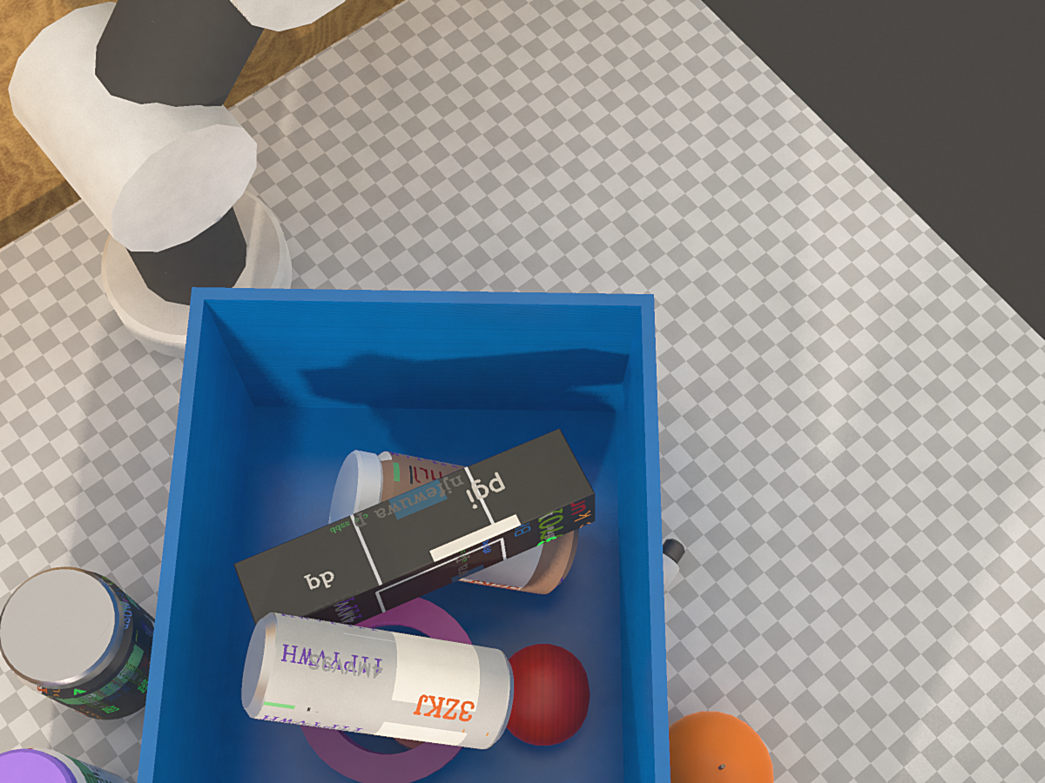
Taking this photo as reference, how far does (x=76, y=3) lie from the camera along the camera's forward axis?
2.796 ft

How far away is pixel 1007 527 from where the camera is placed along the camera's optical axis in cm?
87.6

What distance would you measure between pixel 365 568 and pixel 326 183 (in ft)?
1.176

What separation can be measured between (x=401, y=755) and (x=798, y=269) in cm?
43.9

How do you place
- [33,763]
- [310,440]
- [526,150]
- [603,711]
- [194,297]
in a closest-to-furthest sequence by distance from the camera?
[33,763] < [194,297] < [603,711] < [310,440] < [526,150]

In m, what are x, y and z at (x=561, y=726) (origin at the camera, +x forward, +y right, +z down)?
(0.772, 0.023, 0.196)

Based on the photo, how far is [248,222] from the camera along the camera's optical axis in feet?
2.986

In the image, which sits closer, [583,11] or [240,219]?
[240,219]

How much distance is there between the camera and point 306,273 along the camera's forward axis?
0.935 metres

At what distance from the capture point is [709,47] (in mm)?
1014

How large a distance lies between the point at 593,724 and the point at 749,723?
98 mm

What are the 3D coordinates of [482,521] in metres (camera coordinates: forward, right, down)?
(0.721, -0.022, 0.071)

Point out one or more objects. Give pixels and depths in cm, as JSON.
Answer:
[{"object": "jar", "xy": [78, 642], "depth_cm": 71.8}]

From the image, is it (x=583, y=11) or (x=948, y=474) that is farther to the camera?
(x=583, y=11)

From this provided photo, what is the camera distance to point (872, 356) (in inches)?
36.23

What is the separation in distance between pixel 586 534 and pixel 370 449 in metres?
0.155

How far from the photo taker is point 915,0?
86.38 inches

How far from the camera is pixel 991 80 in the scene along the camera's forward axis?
2.138 metres
